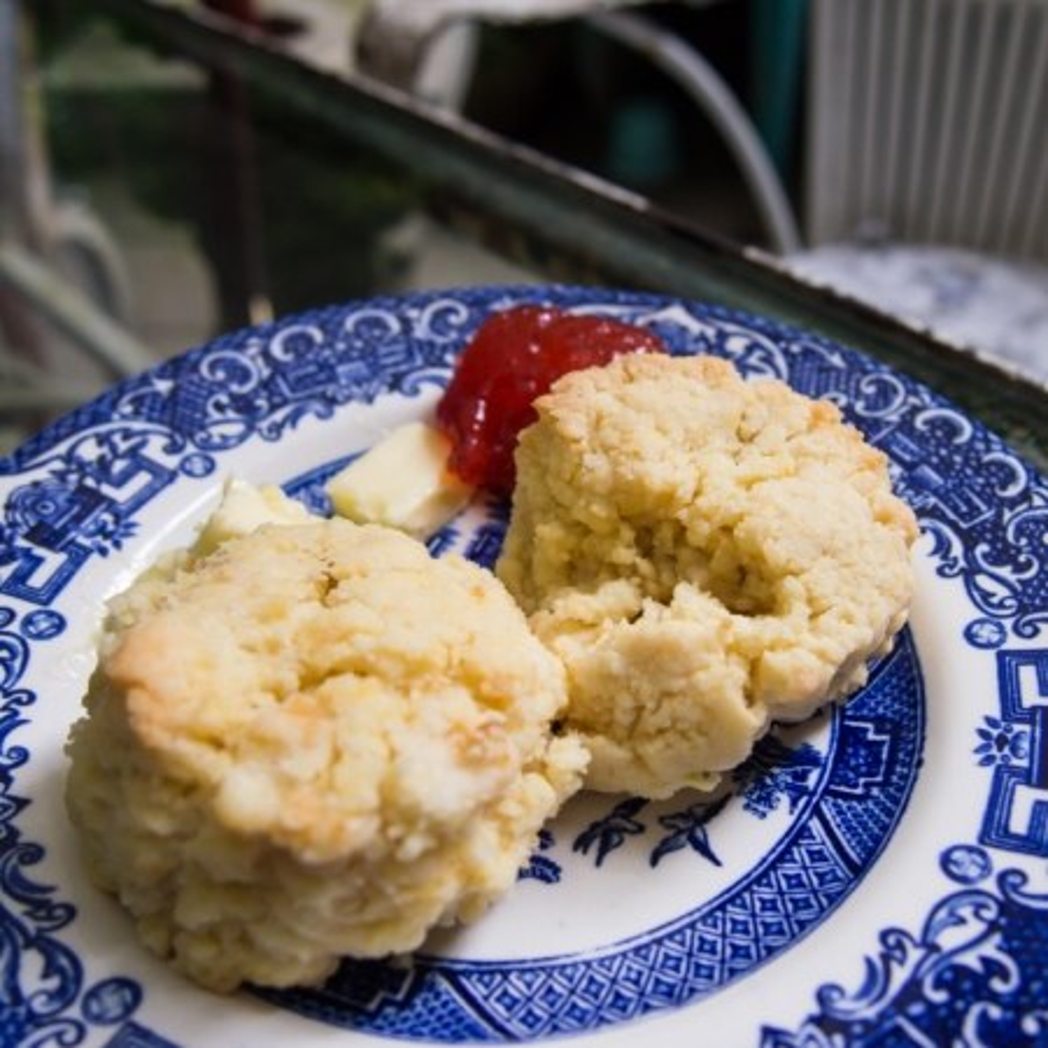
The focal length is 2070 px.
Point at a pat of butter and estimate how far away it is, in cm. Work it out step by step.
Location: (401, 483)
Endpoints: (329, 494), (452, 473)
Size in the image = √((452 − 329)² + (494 − 473)²) = 125 px
Real size ≈ 2.0 cm
Depth = focal length × real size / size in the image = 2070 × 2.0 / 125 = 33.1 cm
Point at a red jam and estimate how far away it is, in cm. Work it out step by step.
Location: (520, 380)
Endpoints: (450, 457), (606, 317)
Size in the image = √((606 − 450)² + (457 − 317)²) = 210 px
Real size ≈ 3.5 cm
Depth = focal length × real size / size in the image = 2070 × 3.5 / 210 = 34.5 cm
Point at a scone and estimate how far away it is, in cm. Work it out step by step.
Location: (315, 753)
Endpoints: (82, 837), (553, 660)
Size in the image = √((553 − 82)² + (837 − 660)²) = 503 px
Real size ≈ 6.5 cm
Depth = focal length × real size / size in the image = 2070 × 6.5 / 503 = 26.7 cm
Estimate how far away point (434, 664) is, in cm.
27.3
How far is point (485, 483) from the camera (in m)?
0.345
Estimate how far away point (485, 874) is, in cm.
26.7
